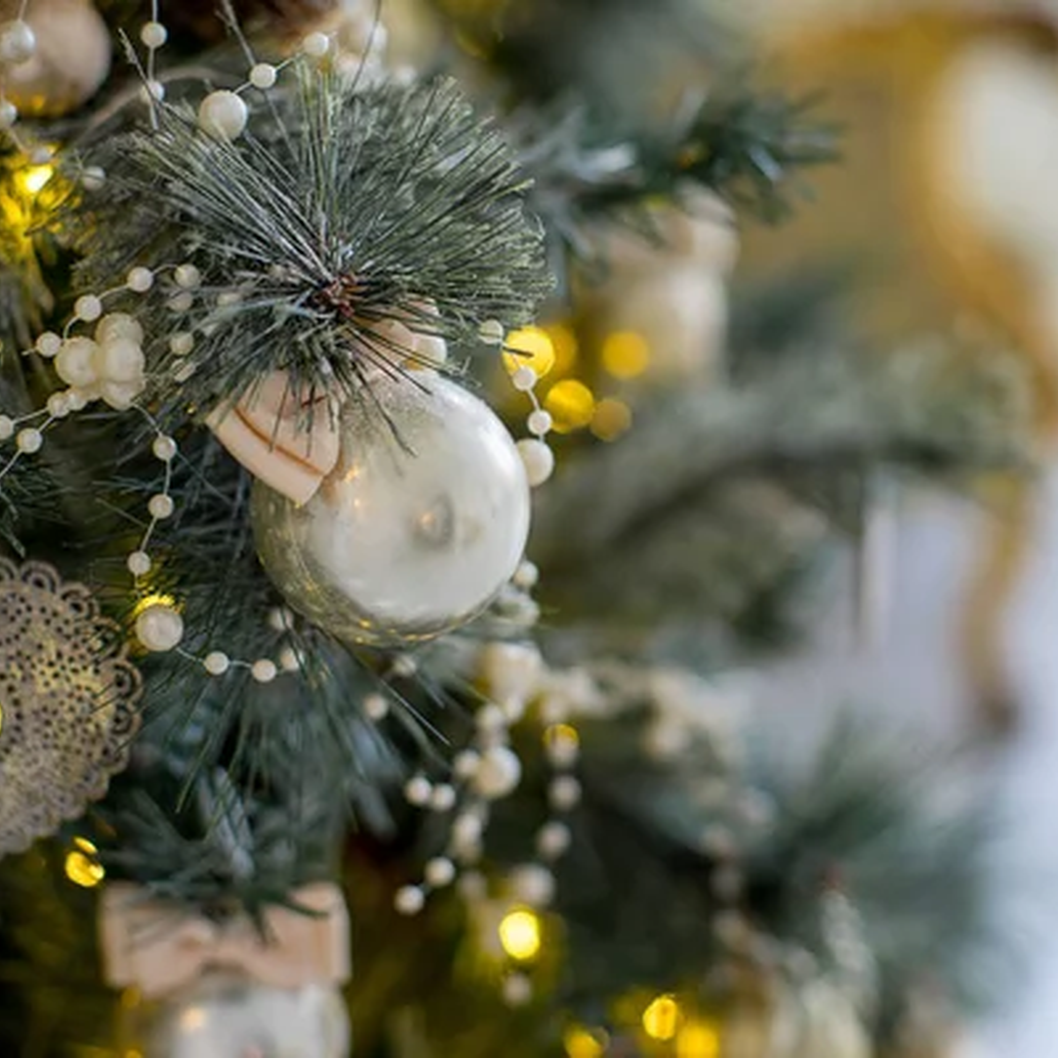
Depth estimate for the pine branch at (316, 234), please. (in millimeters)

Close to 592 millimeters.

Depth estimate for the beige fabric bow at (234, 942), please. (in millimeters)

Close to 700 millimeters.

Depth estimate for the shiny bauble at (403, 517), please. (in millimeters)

Close to 596 millimeters.

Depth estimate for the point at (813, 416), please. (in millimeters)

Close to 923 millimeters.

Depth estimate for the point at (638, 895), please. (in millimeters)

Close to 898 millimeters.

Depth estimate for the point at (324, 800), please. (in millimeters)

Close to 728 millimeters.

